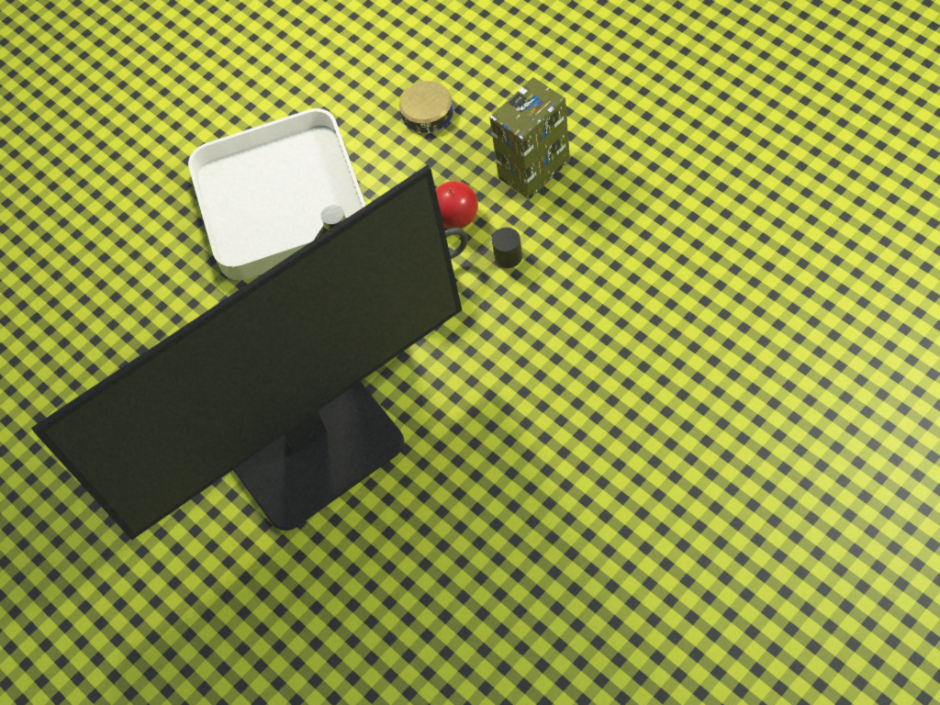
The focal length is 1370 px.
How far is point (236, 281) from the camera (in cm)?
208.9
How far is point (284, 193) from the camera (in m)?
2.15
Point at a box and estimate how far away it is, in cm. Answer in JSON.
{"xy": [531, 138], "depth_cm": 198.8}
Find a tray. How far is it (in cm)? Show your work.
Pixel: (272, 189)
Edge pixels: (203, 218), (351, 169)
Apparent size = sqrt((351 - 203)^2 + (218 - 169)^2) = 156 px
True size: about 24.5 cm
Distance = focal length * true size / apparent size = 1370 * 24.5 / 156 = 215.2 cm
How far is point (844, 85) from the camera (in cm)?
214.3
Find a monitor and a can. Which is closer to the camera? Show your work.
Monitor: at (270, 376), depth: about 172.5 cm
Can: at (426, 106), depth: about 216.6 cm
Compare the depths: 172.5 < 216.6
Closer: monitor
